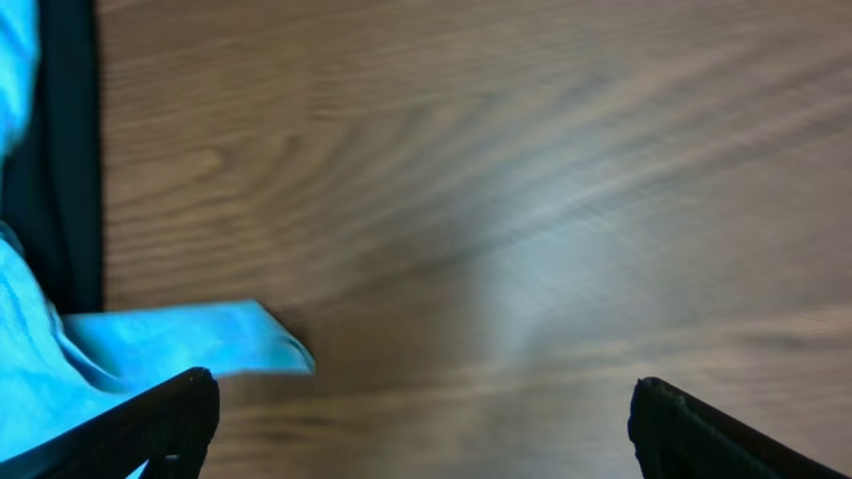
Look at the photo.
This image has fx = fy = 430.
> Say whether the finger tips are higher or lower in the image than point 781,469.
higher
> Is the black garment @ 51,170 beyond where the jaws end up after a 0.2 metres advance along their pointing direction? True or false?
false
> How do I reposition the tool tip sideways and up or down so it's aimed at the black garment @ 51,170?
left: 0.180 metres, then up: 0.012 metres
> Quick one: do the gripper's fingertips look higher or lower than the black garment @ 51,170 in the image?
lower
